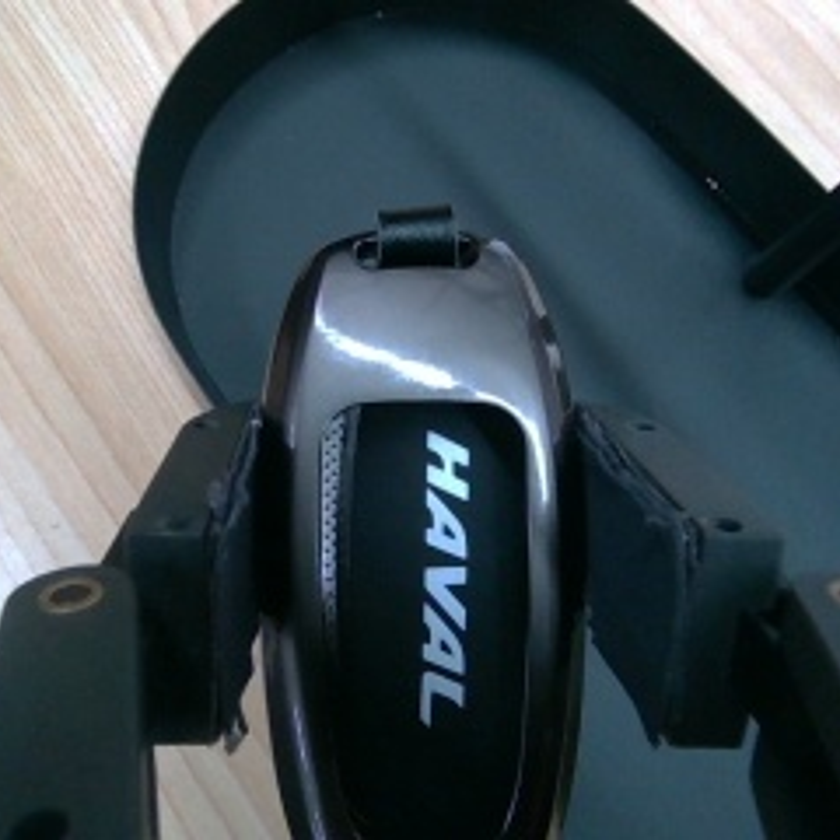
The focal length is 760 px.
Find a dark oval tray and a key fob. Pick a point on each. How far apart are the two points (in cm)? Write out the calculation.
Dark oval tray: pixel (519, 113), depth ≈ 22.9 cm
Key fob: pixel (421, 614), depth ≈ 8.4 cm
Gap in the image plane ≈ 12.1 cm
Depth gap = 22.9 - 8.4 = 14.5 cm
Total distance = √(gap in the image plane² + depth gap²) = √(12.1² + 14.5²) = 18.9 cm
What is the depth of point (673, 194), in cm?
21.9
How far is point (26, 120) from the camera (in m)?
0.243
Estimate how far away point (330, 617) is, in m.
0.085
